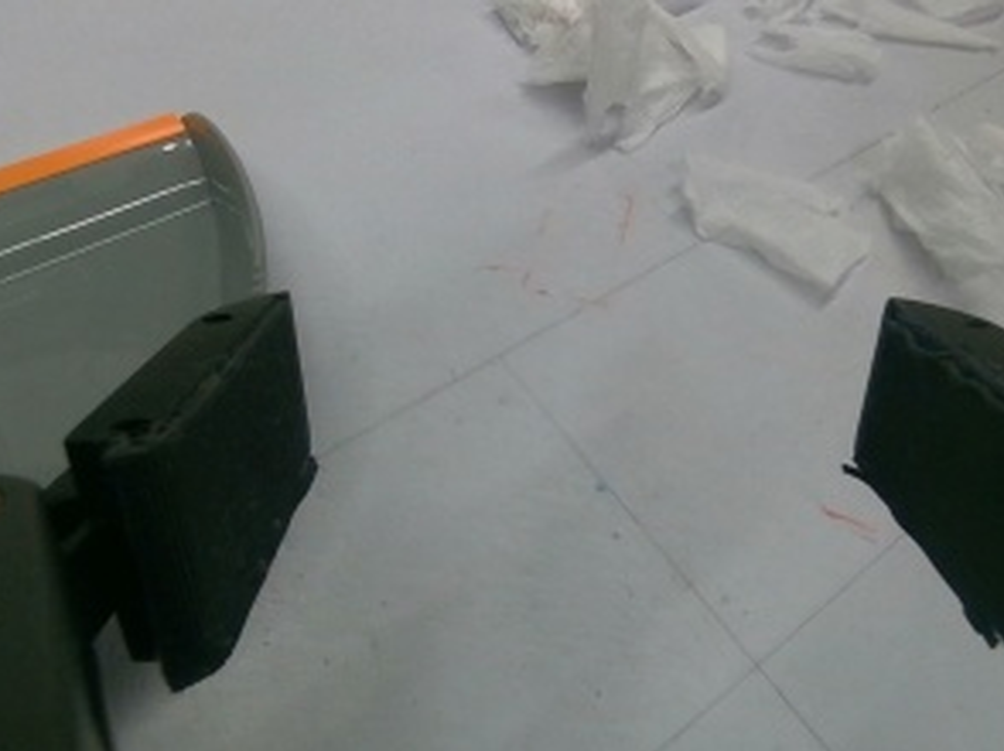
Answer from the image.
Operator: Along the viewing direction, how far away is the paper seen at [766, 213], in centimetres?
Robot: 21.6 cm.
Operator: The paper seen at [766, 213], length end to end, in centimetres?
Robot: 5.5 cm.
